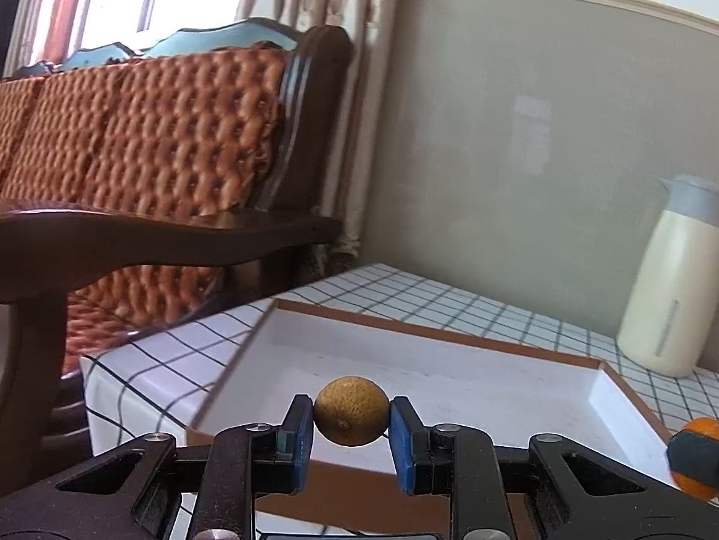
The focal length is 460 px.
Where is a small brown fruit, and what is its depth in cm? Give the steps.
Position in the image: (352, 411)
Edge pixels: (351, 376), (351, 447)
Span in the image = 447 - 376 = 71 px
Actual span: about 2.2 cm
Distance = focal length * actual span / span in the image = 460 * 2.2 / 71 = 14.3 cm
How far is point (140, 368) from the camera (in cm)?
34.0
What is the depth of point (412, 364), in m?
0.421
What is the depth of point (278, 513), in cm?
22.9
